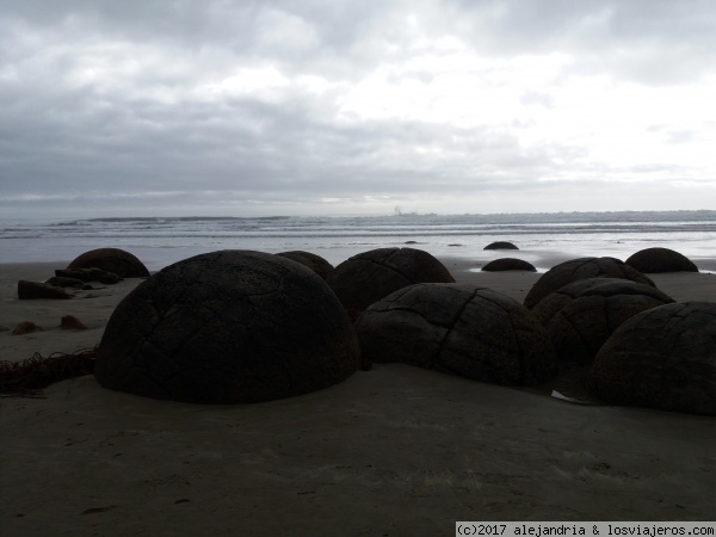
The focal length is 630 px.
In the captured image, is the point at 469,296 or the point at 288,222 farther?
the point at 288,222

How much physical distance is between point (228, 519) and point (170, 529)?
244mm

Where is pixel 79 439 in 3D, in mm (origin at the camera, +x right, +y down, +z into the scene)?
(-1607, 987, 3619)

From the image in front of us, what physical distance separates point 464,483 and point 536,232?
37906mm

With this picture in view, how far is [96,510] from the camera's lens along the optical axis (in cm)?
277

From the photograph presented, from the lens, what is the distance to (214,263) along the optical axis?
15.6ft

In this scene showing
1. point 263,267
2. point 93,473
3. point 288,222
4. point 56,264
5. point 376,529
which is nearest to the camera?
point 376,529

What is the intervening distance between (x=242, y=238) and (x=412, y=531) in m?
32.0

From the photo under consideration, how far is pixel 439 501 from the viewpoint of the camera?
9.43 feet

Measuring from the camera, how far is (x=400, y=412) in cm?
409

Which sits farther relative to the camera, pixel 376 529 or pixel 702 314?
pixel 702 314

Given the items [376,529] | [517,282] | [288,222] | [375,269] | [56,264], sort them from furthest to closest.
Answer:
1. [288,222]
2. [56,264]
3. [517,282]
4. [375,269]
5. [376,529]

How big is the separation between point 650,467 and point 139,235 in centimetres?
3836

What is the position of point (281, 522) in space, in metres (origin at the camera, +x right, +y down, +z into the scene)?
(-0.33, 1.09, 2.70)

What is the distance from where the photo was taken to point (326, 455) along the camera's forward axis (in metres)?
3.40

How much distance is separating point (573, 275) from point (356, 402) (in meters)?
4.22

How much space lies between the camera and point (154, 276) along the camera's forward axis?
4844 mm

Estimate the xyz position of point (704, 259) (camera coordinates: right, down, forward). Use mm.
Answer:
(10149, -262, 18375)

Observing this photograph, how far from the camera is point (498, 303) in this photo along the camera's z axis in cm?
527

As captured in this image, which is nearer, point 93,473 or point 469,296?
point 93,473

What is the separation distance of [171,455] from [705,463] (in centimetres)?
288

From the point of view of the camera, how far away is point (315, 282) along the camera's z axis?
4.94 metres

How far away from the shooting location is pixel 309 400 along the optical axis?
14.1 feet
